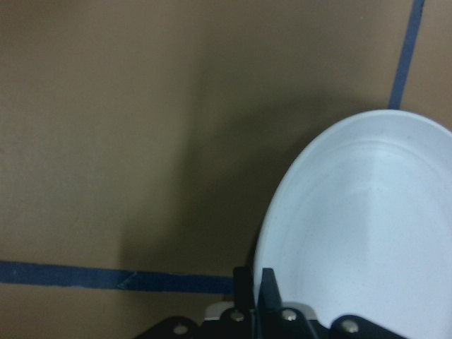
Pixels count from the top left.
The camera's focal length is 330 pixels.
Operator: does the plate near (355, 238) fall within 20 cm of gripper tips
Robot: Yes
